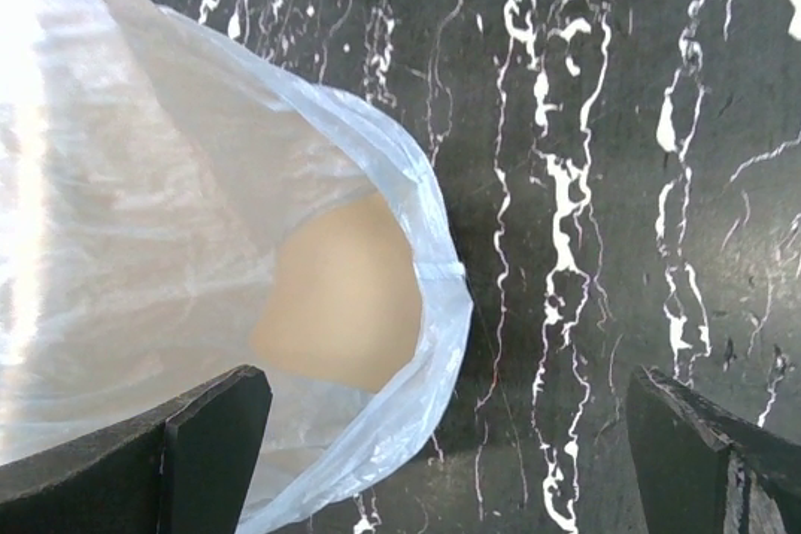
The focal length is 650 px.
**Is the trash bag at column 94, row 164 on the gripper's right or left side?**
Left

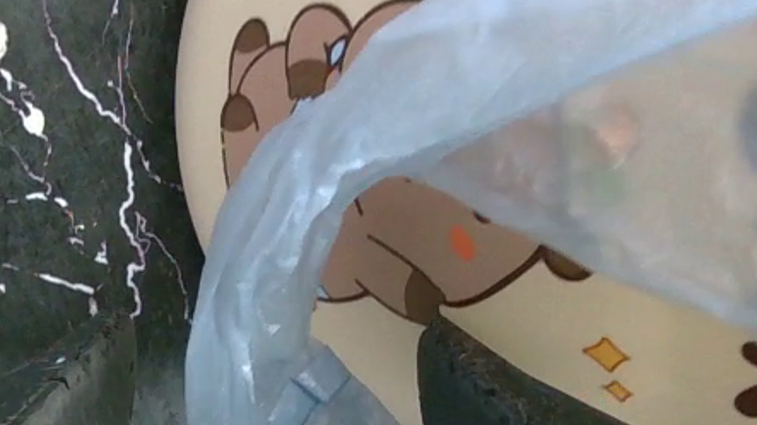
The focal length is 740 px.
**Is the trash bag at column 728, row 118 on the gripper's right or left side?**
Right

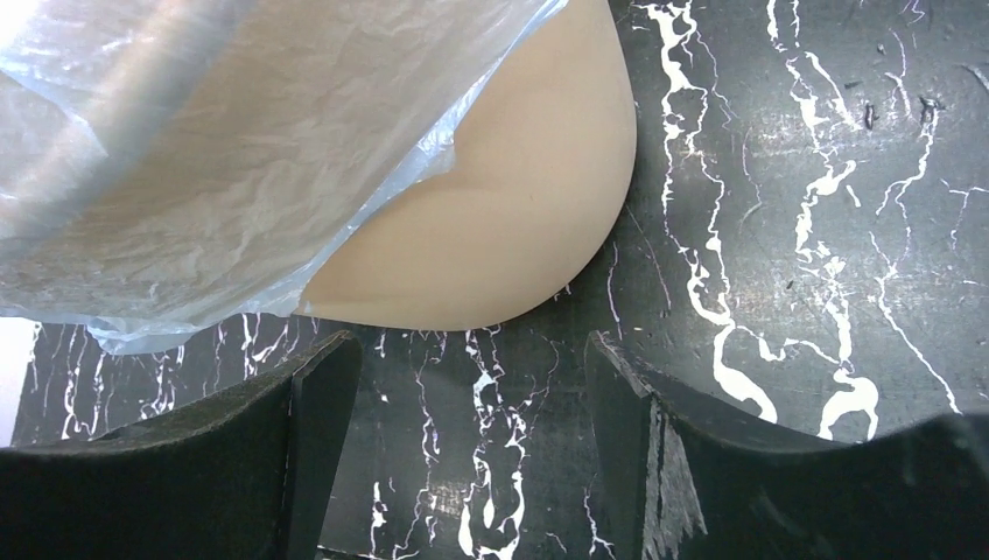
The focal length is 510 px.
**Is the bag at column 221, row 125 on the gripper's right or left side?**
Left

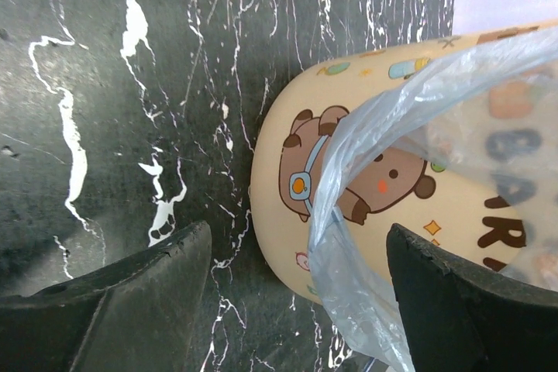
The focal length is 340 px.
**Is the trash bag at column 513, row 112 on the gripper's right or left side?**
Right

